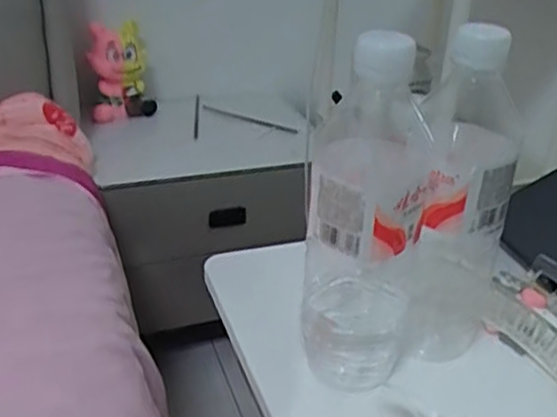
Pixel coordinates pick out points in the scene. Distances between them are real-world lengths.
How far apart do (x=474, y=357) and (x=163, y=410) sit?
18.18 inches

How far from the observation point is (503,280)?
1.588 feet

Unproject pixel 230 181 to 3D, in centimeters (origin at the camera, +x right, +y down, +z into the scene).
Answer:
(-9.0, -5.1, 129.2)

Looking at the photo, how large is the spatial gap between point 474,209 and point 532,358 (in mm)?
141

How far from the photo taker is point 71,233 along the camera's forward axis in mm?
906

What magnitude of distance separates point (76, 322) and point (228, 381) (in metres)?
0.67

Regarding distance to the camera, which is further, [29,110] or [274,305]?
[29,110]

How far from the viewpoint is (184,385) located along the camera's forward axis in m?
1.36

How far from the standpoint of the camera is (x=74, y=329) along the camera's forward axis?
73.0cm

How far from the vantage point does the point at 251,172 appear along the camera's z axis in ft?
4.26

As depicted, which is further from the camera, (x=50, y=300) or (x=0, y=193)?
(x=0, y=193)

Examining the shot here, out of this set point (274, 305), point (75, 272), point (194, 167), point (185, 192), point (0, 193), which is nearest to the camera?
point (274, 305)

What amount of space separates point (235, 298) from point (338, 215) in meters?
0.26

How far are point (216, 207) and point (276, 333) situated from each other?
62.5 centimetres

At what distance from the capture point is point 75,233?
3.007 ft

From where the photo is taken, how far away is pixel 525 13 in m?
0.73

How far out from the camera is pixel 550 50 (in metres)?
0.77

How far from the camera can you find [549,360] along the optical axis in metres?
0.46

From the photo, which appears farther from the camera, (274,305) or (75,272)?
(75,272)

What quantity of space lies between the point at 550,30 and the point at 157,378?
0.61 meters

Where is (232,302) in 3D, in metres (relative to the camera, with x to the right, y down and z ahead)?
(-0.042, 0.086, 0.630)

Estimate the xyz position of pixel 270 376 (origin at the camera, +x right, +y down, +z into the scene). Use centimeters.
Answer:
(-0.8, 17.4, 71.0)

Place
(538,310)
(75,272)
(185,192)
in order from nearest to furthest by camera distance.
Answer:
(538,310), (75,272), (185,192)
